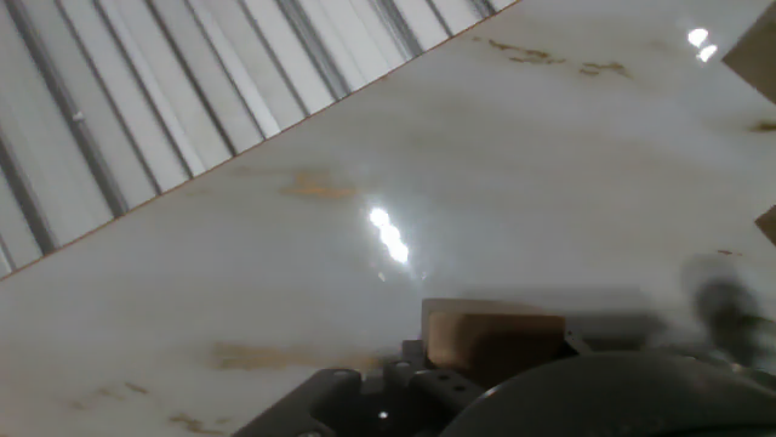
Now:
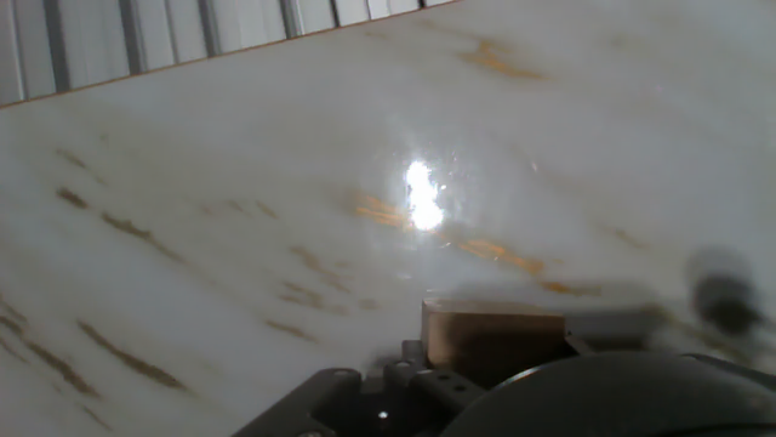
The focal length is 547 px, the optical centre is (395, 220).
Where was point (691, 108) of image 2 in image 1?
[492, 188]
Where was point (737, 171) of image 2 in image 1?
[550, 233]
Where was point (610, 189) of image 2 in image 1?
[445, 283]
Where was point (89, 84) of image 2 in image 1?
out of view
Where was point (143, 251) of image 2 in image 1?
out of view
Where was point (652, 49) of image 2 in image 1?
[442, 145]
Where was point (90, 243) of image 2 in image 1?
out of view
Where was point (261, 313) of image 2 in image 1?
out of view
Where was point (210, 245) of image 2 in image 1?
out of view
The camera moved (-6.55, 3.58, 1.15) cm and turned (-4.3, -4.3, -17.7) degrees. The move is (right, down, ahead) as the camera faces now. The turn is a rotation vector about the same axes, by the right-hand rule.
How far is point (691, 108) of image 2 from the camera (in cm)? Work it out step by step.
Match in image 1: (492, 188)
Lens distortion: small
Without the rotation = (492, 188) rotated by (4.3, 4.3, 17.7) degrees = (547, 185)
Parallax in x = 547 - 691 = -144 px
Pixels from centre = 547 - 395 = 152 px
Depth = (focal length * move right - pixels from centre * move ahead) / parallax = (547 * (-6.55) - 152 * 1.15) / (-144) = (-3582.85 - 174.8) / (-144) = -3757.65 / (-144) = 26.1 cm
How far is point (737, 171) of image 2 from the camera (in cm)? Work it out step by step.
Match in image 1: (550, 233)
Lens distortion: small
Without the rotation = (550, 233) rotated by (4.3, 4.3, 17.7) degrees = (589, 246)
Parallax in x = 589 - 737 = -148 px
Pixels from centre = 589 - 395 = 194 px
Depth = (focal length * move right - pixels from centre * move ahead) / parallax = (547 * (-6.55) - 194 * 1.15) / (-148) = (-3582.85 - 223.1) / (-148) = -3805.95 / (-148) = 25.7 cm
